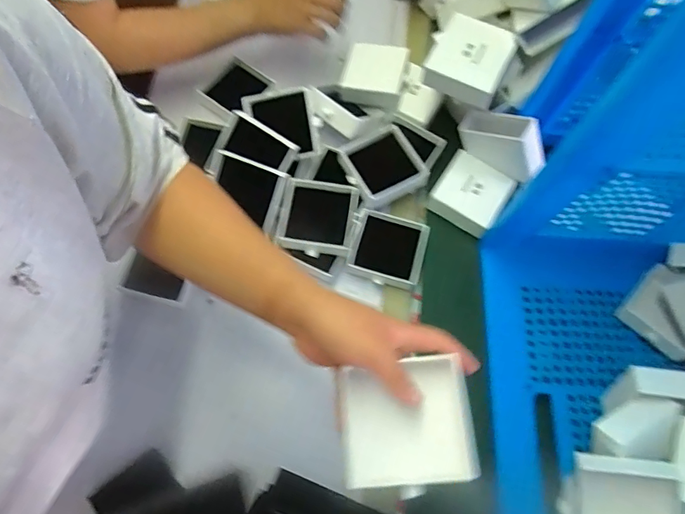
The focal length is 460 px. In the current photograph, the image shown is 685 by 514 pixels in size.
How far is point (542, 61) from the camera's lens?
60.3 cm

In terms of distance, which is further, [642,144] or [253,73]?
[253,73]

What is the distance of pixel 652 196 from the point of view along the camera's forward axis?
1.674ft

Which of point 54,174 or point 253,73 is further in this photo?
point 253,73

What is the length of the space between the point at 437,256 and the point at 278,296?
405 millimetres

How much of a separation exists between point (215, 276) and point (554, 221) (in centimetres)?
40.8

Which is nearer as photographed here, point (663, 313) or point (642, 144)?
point (642, 144)

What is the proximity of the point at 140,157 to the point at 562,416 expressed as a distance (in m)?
0.552

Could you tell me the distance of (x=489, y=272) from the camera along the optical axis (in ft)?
2.074

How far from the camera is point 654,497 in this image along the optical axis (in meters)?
0.472

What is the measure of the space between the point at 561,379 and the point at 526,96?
0.391m

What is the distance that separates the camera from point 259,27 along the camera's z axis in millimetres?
645

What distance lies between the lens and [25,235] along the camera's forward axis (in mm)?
252

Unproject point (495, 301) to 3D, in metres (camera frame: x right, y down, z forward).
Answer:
(0.206, 0.061, 0.618)

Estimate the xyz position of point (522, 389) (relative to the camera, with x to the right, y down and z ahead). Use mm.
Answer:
(226, 166, 574)

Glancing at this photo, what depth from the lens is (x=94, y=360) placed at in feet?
1.016

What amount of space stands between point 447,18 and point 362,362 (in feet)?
1.704

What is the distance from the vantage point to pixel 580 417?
0.571m

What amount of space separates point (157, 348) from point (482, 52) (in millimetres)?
560

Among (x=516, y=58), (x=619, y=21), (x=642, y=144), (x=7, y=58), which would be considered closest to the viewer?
(x=7, y=58)

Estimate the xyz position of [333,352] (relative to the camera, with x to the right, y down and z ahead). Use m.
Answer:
(-0.007, 0.072, 0.343)

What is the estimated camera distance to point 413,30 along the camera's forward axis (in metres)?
0.850

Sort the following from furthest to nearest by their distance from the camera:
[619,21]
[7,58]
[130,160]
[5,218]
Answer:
[619,21]
[130,160]
[5,218]
[7,58]
